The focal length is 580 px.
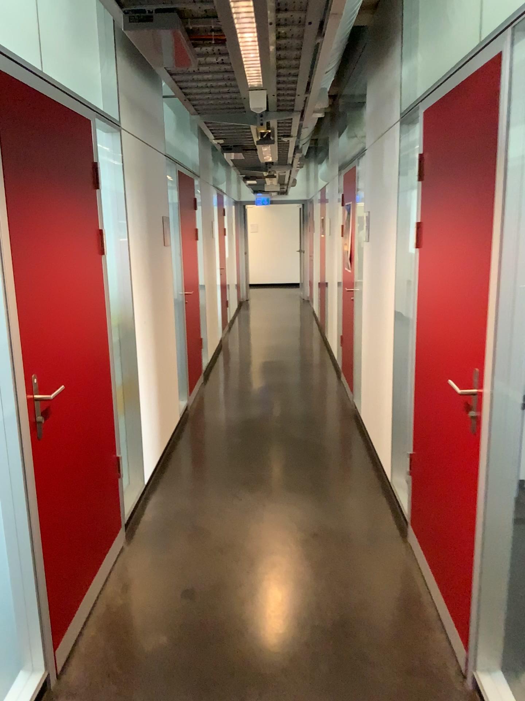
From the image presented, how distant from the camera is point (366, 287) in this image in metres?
4.48

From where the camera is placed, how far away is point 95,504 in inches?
105

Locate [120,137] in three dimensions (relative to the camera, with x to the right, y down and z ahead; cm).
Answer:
(-80, -116, 330)

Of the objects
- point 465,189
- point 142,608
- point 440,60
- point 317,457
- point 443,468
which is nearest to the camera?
point 465,189

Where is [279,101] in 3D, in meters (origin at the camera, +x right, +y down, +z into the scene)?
(0.10, -1.40, 3.39)

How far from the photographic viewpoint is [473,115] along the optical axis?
192 centimetres

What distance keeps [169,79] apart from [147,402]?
1854mm

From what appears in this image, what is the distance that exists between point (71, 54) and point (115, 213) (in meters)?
0.85

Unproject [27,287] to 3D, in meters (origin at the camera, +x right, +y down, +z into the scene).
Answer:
(-0.76, -0.18, 1.90)

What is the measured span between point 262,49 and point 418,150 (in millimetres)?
874

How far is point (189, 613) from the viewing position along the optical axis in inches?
98.3

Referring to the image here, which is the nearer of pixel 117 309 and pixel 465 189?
pixel 465 189

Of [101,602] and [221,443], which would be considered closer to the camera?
[101,602]

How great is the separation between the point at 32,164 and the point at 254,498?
2.31 meters

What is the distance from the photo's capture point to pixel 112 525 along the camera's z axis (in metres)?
2.91

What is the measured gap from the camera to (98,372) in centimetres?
272

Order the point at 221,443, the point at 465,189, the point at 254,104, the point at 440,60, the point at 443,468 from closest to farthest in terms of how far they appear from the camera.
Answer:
the point at 465,189
the point at 443,468
the point at 440,60
the point at 254,104
the point at 221,443

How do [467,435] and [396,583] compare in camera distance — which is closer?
[467,435]

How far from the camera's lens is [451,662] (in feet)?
7.14

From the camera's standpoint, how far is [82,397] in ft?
8.16

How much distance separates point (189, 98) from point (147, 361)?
5.24 ft

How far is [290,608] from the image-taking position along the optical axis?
2521mm

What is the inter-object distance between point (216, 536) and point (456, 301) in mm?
1786
